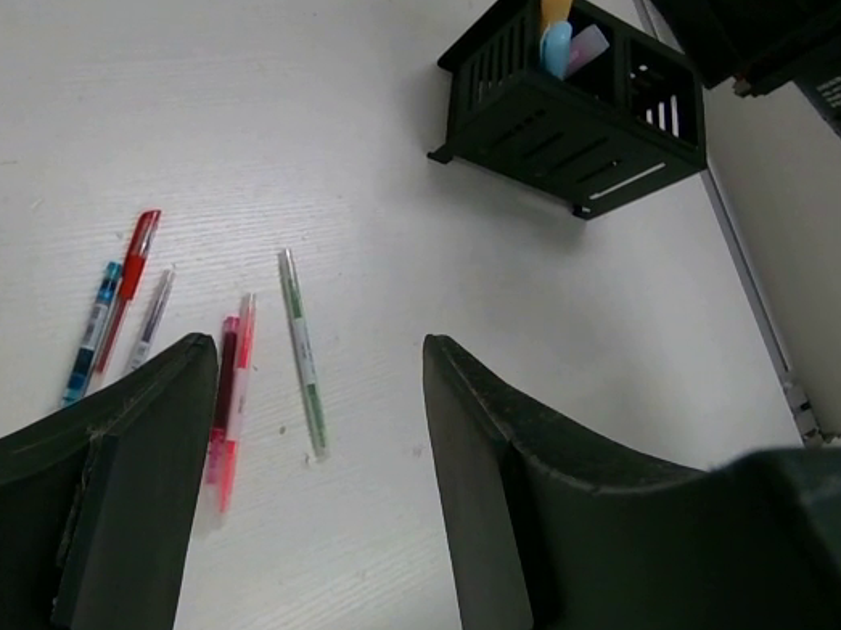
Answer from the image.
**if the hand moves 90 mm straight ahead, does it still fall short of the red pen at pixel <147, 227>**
yes

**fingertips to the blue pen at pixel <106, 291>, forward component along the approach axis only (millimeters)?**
165 mm

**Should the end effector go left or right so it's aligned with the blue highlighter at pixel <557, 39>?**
right

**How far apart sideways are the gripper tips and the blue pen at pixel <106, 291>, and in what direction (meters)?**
0.144 m to the left

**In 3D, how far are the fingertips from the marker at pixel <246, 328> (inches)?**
11.7 in

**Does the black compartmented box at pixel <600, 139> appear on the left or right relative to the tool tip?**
right

